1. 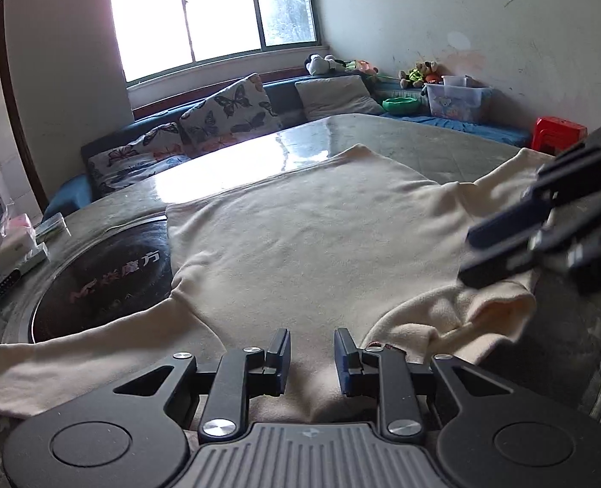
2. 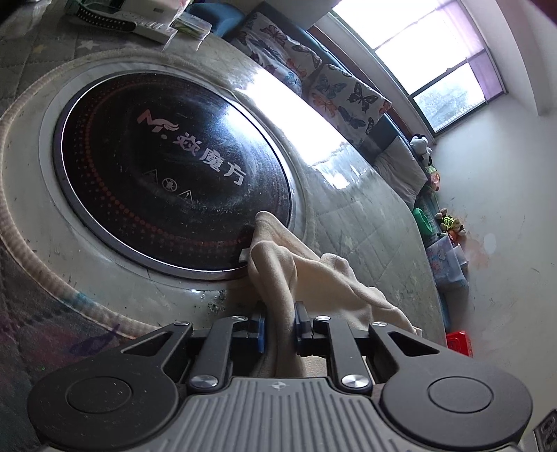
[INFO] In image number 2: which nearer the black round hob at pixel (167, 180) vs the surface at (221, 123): The black round hob at pixel (167, 180)
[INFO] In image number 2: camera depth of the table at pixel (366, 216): 1.3 feet
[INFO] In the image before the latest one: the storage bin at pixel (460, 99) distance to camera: 5.6 feet
